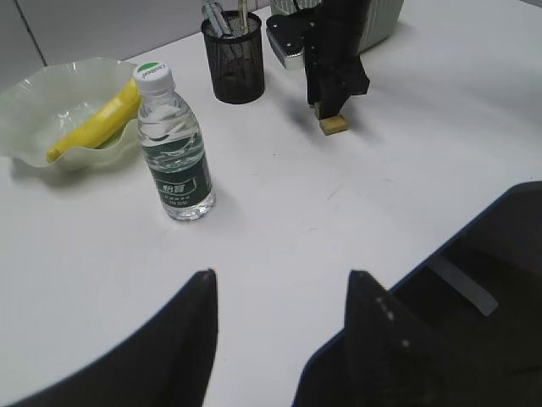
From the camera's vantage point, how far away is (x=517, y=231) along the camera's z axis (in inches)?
41.73

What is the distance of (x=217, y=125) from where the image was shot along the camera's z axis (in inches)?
22.26

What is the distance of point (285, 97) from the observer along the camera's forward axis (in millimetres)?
602

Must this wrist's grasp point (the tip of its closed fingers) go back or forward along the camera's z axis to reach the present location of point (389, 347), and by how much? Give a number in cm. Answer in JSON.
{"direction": "back", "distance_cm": 4.0}

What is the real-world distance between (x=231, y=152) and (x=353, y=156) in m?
0.152

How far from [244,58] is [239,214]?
0.720 ft

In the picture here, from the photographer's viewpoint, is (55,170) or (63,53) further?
(63,53)

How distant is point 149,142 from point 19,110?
278 millimetres

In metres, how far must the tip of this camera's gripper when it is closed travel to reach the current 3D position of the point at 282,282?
0.283

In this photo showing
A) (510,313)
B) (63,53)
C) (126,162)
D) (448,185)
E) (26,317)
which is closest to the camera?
(26,317)

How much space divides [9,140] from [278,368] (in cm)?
41.9

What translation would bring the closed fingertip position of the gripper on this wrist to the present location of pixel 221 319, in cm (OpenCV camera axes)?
(-4.7, 8.6, 25.4)

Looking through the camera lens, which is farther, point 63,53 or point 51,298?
point 63,53

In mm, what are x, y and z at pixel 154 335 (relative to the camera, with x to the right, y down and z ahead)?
(-23, 29, 83)

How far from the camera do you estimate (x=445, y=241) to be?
0.421 meters

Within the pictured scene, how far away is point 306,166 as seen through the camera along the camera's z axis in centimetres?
50.2

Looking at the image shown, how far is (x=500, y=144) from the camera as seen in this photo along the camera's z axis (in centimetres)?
51.1

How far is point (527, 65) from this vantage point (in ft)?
2.042

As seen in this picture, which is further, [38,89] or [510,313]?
[510,313]

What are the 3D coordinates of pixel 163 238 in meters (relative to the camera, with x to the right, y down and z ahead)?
(-0.114, 0.054, 0.440)

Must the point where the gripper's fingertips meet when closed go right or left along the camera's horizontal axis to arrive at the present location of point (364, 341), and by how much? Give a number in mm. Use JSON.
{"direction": "right", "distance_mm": 20}

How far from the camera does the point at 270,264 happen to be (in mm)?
411

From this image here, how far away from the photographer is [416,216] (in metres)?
0.443

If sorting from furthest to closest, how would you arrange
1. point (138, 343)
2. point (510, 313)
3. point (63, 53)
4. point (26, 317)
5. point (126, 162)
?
point (510, 313) > point (63, 53) > point (126, 162) > point (26, 317) > point (138, 343)

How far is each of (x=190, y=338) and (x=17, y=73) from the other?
664 mm

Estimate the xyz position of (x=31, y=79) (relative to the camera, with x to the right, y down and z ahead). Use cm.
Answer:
(-31.5, -14.2, 55.3)

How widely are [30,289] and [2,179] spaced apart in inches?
7.11
